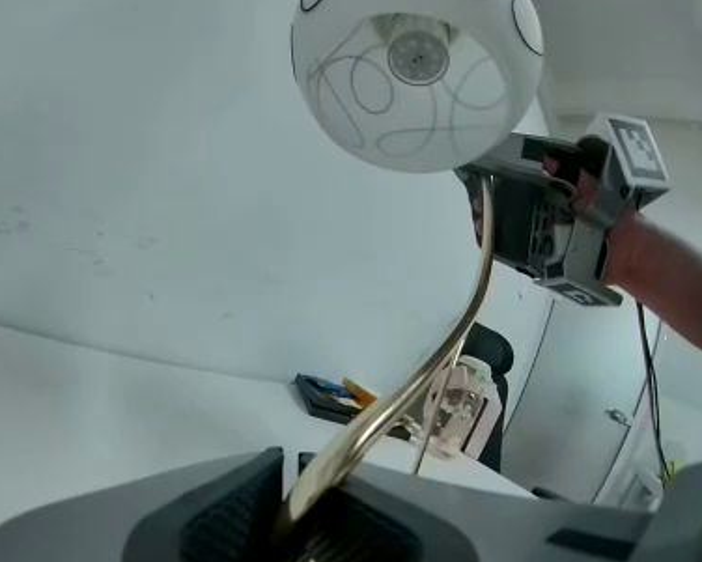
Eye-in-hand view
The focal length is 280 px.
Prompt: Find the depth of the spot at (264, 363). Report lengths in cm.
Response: 48.8 centimetres

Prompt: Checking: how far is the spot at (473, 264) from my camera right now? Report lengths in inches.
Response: 39.8 inches

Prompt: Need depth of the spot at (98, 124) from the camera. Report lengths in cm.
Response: 25.6 centimetres

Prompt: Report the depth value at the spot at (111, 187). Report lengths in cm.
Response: 28.4 centimetres

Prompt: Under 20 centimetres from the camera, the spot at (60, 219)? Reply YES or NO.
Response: NO

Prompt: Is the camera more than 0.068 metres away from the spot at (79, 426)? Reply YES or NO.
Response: YES

